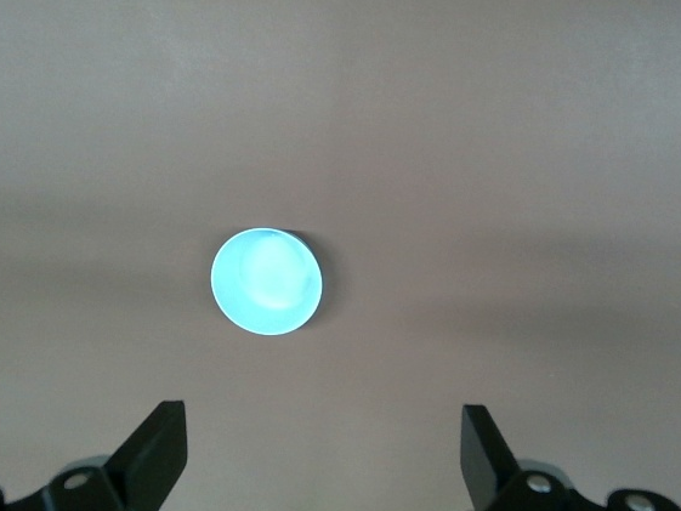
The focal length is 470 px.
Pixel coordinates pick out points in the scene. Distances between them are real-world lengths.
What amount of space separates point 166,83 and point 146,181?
109 millimetres

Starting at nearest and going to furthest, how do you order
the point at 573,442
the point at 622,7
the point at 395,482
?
the point at 622,7 < the point at 573,442 < the point at 395,482

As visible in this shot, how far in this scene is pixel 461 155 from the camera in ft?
1.60

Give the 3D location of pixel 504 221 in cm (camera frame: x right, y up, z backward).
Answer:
(17.8, 3.7, -50.2)

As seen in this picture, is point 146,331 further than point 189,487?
No

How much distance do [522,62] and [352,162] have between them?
198 mm

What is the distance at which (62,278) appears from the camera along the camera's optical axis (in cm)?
56.8

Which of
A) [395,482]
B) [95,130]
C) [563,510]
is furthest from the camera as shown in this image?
[395,482]

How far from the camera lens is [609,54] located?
0.45m

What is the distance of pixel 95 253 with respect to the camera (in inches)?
21.88

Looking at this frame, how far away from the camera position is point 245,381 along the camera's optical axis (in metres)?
0.58

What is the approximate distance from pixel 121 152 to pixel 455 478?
55.8 centimetres

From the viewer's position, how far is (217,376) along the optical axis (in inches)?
23.05

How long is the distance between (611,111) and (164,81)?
46.4 centimetres

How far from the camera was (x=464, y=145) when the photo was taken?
1.591ft

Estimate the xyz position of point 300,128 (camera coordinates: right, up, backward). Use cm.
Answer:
(-4.2, 13.5, -49.6)

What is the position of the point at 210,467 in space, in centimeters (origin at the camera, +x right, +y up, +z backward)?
(-16.9, -27.7, -62.2)

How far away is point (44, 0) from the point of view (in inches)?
19.09

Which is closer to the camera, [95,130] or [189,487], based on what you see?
[95,130]

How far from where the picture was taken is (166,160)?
519mm

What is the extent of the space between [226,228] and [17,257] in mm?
258

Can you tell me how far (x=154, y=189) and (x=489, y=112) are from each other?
14.65 inches

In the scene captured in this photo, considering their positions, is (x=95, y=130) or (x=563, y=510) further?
(x=95, y=130)
